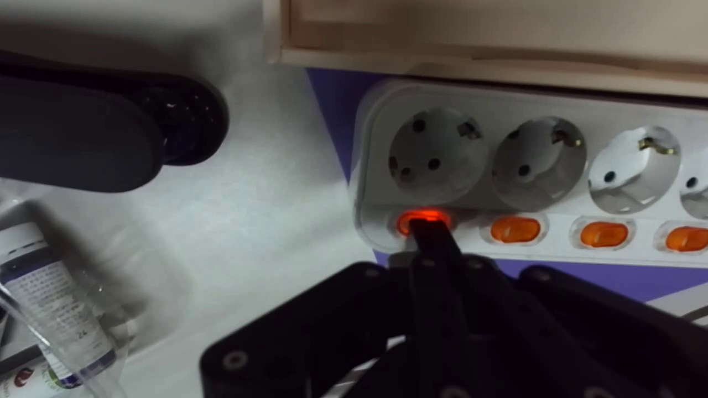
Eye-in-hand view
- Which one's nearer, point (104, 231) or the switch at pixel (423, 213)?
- The switch at pixel (423, 213).
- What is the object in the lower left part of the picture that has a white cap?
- It is a small bottle-like container with a printed label.
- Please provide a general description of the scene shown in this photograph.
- A dark gripper reaches in from the bottom of the view and its tip is at a glowing control on a white power strip. A light wooden object lies along the top edge, and a dark rounded object and a small labelled container with a white cap are on the left. The items rest on a pale surface with a purple area beneath the power strip.
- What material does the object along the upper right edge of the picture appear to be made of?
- Light-coloured wood.
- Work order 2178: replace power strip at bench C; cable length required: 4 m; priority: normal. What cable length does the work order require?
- 4 m.
